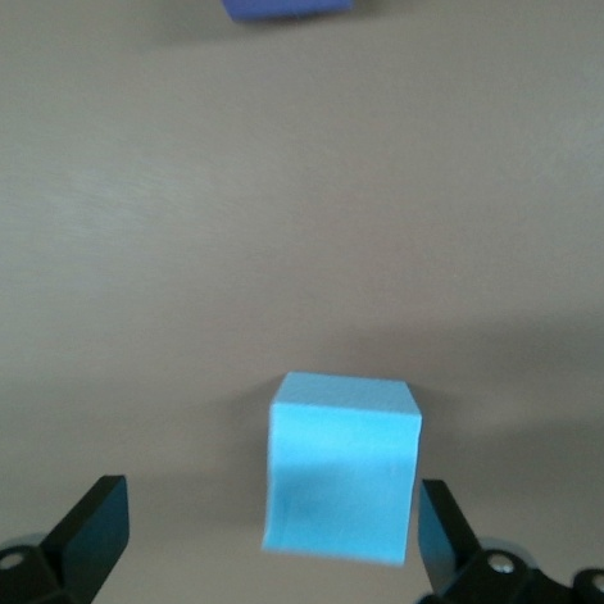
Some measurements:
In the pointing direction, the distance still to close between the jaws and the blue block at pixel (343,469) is 2.6 cm.
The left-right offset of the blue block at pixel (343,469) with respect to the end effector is 2.3 cm to the right.
